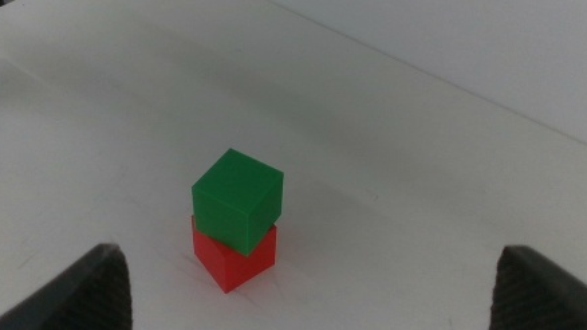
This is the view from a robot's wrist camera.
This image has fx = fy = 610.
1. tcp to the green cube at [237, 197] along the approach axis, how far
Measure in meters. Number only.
0.296
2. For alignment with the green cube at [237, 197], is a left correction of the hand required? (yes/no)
Yes.
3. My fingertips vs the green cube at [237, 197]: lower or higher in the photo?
Lower.
